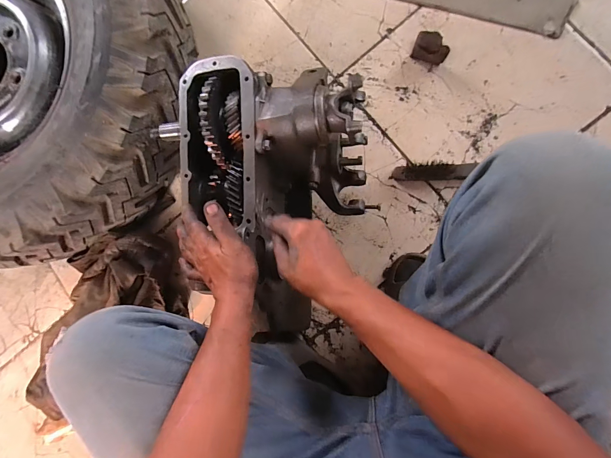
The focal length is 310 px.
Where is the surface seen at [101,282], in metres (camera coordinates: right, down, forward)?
(-0.425, 0.112, 0.651)

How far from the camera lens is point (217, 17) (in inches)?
28.57

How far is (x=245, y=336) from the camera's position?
0.36 meters

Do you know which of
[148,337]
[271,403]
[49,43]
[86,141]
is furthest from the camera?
[49,43]

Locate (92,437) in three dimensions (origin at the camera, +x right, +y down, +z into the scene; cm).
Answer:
(-21.1, 20.7, 30.9)

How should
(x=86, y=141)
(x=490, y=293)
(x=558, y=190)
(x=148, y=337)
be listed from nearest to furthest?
(x=558, y=190), (x=490, y=293), (x=148, y=337), (x=86, y=141)

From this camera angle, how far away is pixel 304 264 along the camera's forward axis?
35.9cm

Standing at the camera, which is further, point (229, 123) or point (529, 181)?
point (229, 123)

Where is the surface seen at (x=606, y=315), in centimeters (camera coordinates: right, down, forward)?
(27.1, 7.8, 28.1)

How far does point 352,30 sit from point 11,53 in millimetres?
690

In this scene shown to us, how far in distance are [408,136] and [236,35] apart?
17.91 inches

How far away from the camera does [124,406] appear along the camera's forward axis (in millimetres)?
312

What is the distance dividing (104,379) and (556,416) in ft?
1.35

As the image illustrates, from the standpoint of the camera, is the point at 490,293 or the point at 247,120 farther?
the point at 247,120

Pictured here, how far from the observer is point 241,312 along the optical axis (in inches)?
14.73

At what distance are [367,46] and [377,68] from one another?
53 mm

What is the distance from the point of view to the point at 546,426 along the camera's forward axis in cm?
24.7

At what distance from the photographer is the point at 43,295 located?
0.76 meters

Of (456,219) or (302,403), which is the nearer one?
(456,219)

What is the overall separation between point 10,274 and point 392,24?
3.518 feet

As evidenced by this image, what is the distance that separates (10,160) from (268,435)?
25.03 inches

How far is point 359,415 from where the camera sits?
411mm

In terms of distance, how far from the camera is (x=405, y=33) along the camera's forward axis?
659 mm
